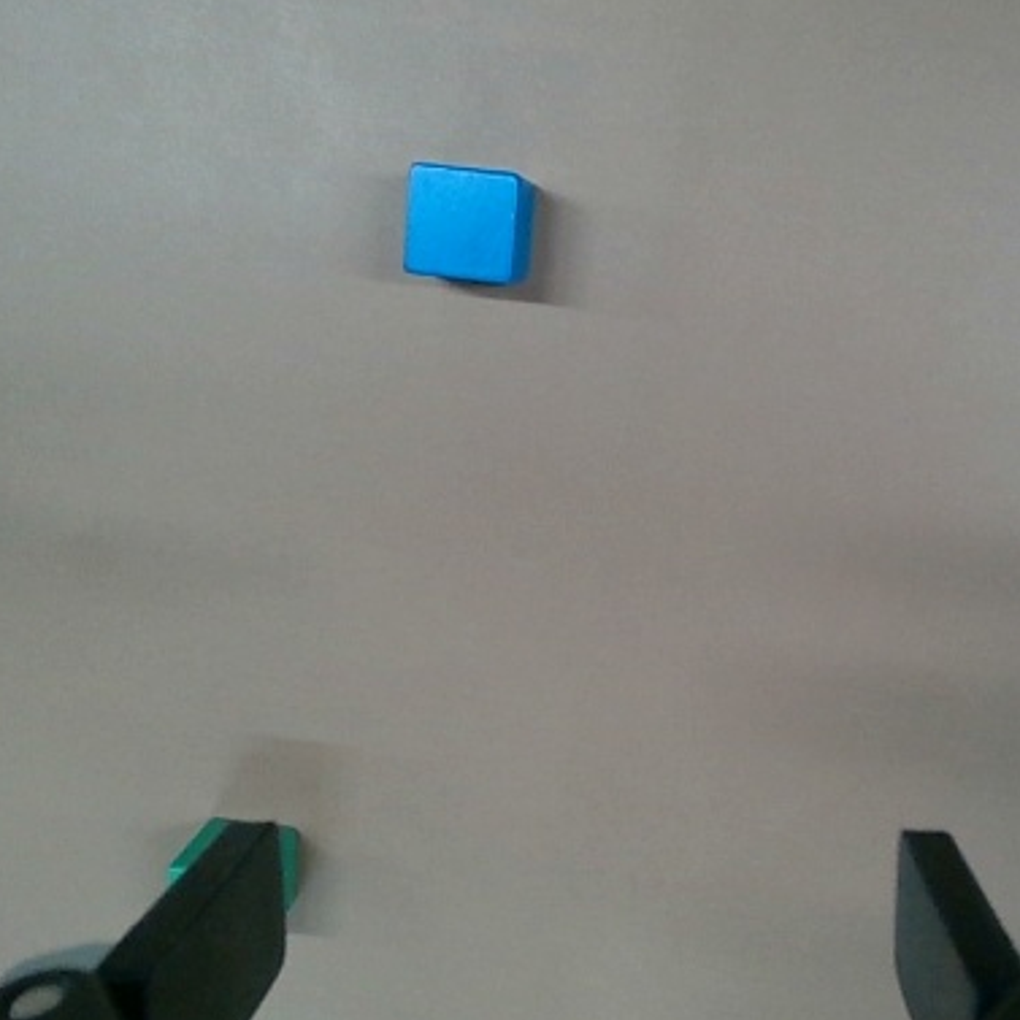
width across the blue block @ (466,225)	0.05 m
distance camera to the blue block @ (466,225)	0.47 m
